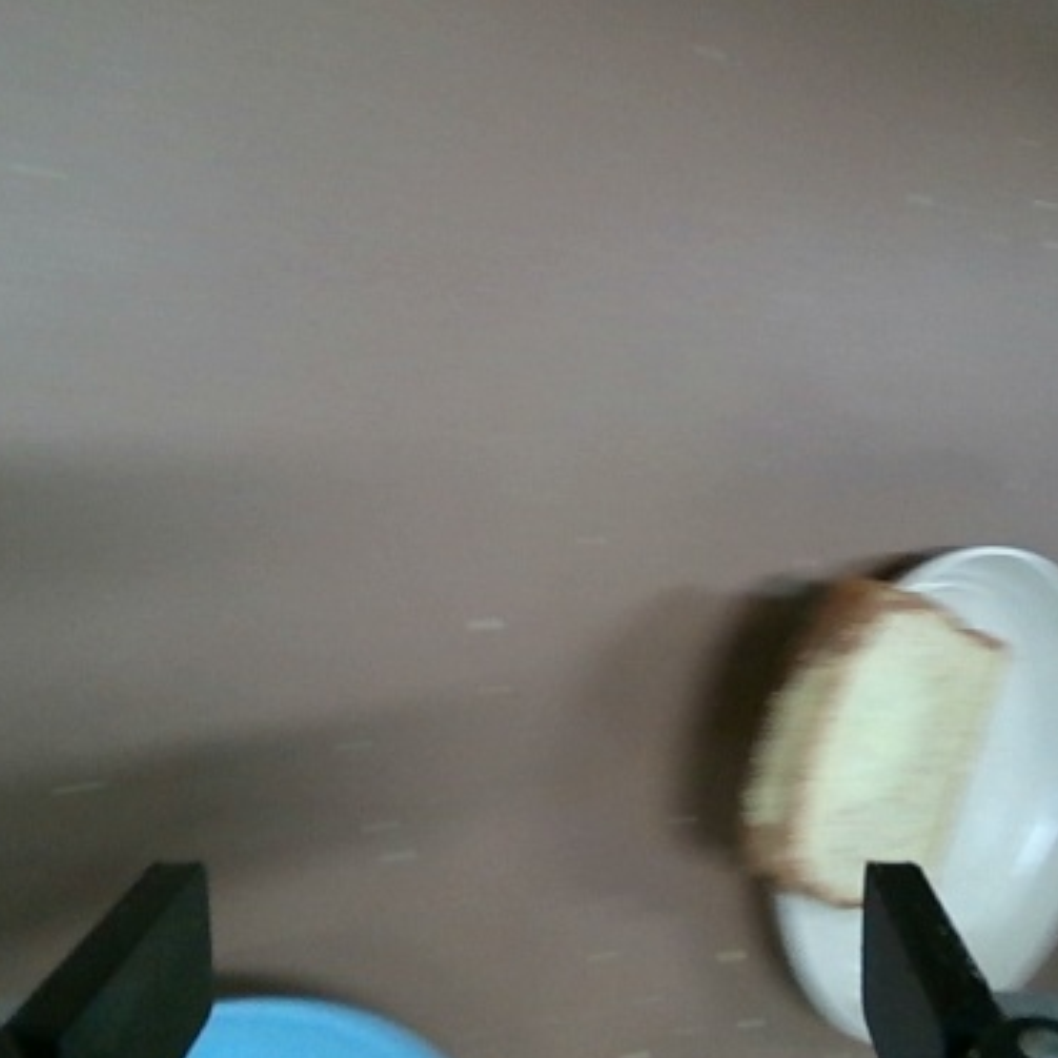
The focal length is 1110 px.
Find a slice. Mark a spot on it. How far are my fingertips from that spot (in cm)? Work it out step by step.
Where the fingertips would meet: at (541, 885), depth ≈ 16.4 cm
Slice: at (876, 724), depth ≈ 36.3 cm
Forward = object depth − fingertip depth = 36.3 − 16.4 = 19.9 cm
Right of the fingertips ≈ 9.8 cm
Down from the fingertips ≈ 2.3 cm
Distance = √(forward² + right² + down²) = √(19.9² + 9.8² + 2.3²) = 22.3 cm
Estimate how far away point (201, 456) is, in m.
0.280
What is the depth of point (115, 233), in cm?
26.4
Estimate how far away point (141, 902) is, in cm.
13.5
